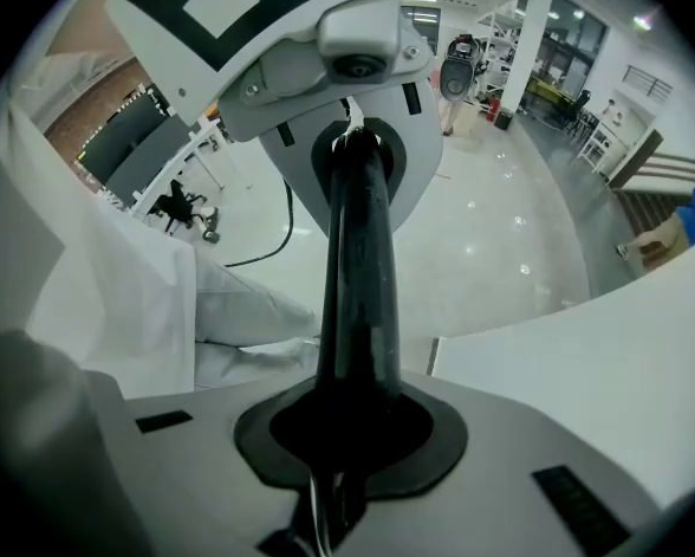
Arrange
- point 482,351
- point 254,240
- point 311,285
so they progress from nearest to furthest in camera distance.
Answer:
point 482,351
point 311,285
point 254,240

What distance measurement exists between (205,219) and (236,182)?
0.627 meters

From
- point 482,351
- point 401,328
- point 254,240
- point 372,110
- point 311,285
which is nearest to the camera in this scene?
point 372,110

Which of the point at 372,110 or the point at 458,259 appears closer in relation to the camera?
the point at 372,110

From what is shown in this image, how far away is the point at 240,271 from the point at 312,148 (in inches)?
59.18

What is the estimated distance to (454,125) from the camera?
4.958 feet

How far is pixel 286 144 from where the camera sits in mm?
80

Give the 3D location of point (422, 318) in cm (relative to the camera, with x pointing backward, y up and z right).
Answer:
(-100.7, -24.5, 45.2)

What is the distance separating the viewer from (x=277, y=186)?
1627 mm

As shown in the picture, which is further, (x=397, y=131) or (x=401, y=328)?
(x=401, y=328)

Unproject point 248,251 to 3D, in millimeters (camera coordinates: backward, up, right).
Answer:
(-1393, 227, -835)

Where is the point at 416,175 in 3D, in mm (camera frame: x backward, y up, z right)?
(-90, 60, 40)

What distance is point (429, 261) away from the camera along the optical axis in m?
1.138

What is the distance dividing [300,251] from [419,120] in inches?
51.12

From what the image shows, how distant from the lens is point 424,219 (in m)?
1.272

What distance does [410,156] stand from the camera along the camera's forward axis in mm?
81

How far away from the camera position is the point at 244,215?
5.088 feet

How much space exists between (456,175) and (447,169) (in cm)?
11.8

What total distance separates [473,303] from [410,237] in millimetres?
629

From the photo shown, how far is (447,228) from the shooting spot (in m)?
1.216

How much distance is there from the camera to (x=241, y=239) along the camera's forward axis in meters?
1.449

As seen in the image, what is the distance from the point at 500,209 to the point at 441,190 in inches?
22.71

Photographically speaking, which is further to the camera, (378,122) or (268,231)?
(268,231)
